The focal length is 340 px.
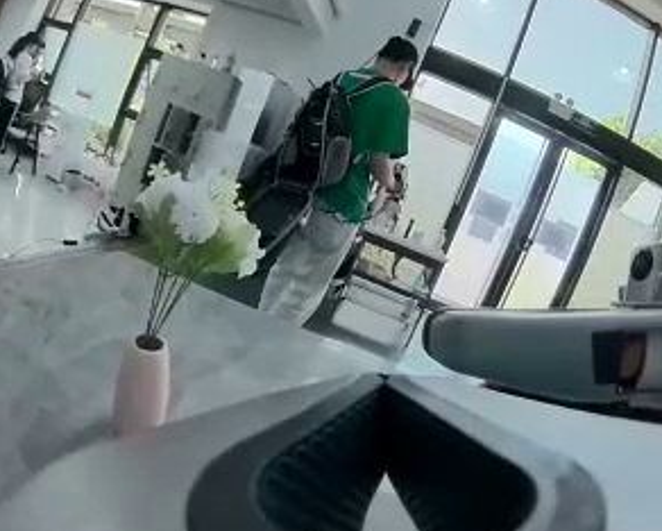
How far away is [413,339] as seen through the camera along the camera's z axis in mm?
2856

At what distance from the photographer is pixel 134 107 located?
3819 mm

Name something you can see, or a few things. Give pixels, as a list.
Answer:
- thin stems (166, 305)

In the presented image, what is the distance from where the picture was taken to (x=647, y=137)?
9.284 ft

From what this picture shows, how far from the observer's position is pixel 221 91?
2953 millimetres

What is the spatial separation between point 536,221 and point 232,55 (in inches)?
143.06

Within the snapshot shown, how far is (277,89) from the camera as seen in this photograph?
9.730ft

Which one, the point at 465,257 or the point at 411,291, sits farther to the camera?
the point at 465,257

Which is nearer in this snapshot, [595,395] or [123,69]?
[595,395]

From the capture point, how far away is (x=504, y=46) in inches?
117.54

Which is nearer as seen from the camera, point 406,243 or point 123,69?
point 406,243

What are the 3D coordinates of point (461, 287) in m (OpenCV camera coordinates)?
(1.437, 0.267, 3.658)

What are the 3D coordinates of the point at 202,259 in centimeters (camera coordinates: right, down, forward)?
(-12.9, -0.4, 34.2)

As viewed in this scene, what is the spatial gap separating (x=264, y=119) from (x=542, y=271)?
11.076 ft

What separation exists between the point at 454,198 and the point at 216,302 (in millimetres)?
3236

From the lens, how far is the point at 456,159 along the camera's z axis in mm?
3380

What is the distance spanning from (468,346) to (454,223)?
3630 mm

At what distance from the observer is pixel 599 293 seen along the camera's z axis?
3294 mm
